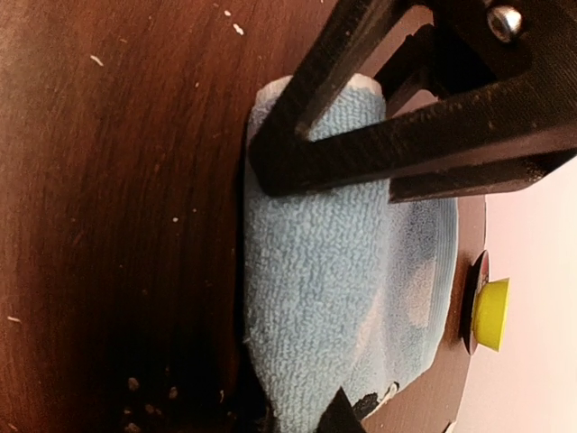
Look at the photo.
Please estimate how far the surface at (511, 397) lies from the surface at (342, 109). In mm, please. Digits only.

645

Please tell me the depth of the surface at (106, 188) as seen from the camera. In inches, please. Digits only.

2.5

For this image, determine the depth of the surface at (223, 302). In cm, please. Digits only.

8.9

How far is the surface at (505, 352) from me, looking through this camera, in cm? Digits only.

44.1

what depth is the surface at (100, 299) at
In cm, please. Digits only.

6.2

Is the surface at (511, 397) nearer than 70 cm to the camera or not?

Yes.

